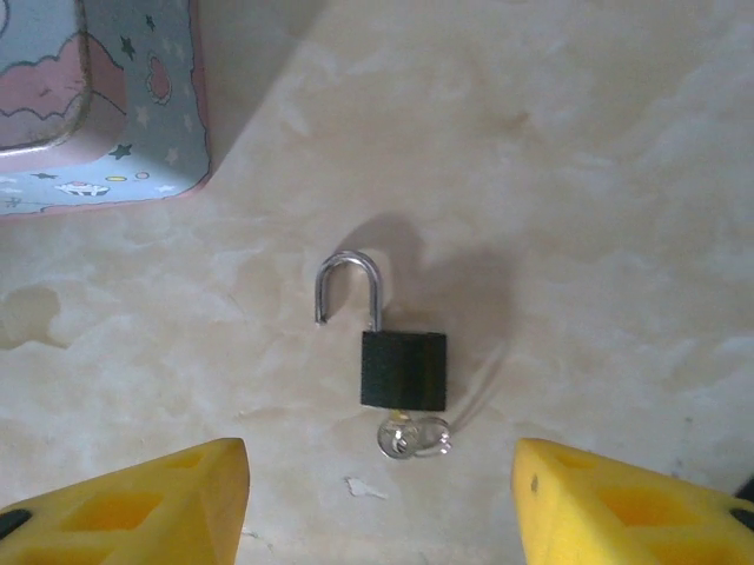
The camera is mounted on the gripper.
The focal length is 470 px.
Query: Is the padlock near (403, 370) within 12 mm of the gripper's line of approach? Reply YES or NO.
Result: NO.
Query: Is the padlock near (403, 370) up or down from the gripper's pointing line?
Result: Down.
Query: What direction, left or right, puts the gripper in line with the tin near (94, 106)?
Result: Left.
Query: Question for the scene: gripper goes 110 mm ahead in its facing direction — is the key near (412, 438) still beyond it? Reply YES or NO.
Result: NO.
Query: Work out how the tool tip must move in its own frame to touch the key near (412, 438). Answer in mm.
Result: Right by 14 mm; down by 59 mm; forward by 68 mm.
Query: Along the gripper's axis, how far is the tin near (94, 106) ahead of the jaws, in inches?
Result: Around 2.4 in.
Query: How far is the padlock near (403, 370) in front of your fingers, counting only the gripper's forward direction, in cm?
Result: Around 6.9 cm.
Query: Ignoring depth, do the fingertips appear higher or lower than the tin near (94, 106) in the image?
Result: Lower.
